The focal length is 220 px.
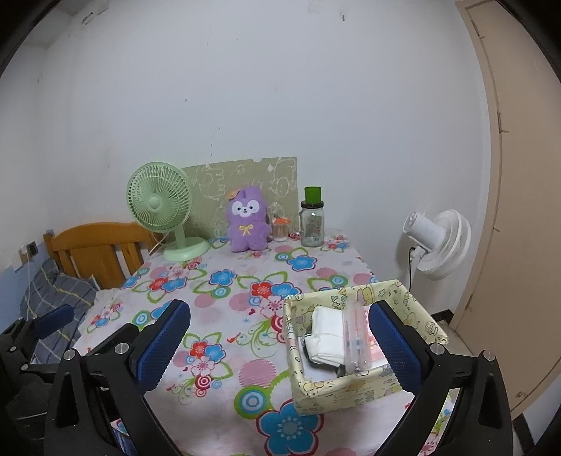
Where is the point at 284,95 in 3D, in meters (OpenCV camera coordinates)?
(0.020, -0.499, 0.626)

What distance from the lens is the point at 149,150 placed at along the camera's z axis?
671mm

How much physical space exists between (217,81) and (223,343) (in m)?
0.79

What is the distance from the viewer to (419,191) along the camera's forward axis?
0.76 meters

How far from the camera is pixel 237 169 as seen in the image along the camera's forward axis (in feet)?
2.38

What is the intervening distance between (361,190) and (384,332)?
758 mm

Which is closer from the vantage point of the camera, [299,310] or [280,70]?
[299,310]

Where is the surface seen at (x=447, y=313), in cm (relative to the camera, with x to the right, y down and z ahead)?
(114.7, 49.1, 107.2)

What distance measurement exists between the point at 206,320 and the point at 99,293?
63.1 cm

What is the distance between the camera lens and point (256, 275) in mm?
550

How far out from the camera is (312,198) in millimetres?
636

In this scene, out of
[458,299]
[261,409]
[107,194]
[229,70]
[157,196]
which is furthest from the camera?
[458,299]

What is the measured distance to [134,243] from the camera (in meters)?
0.78

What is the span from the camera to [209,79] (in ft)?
1.92

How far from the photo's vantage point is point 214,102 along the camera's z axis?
623 mm

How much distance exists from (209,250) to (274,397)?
552 mm

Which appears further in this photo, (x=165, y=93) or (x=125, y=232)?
(x=125, y=232)

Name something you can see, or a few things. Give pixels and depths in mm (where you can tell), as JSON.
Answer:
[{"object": "green patterned board", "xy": [245, 179], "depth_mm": 739}, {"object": "clear packet", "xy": [356, 345]}, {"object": "table", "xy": [245, 294], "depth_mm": 477}]
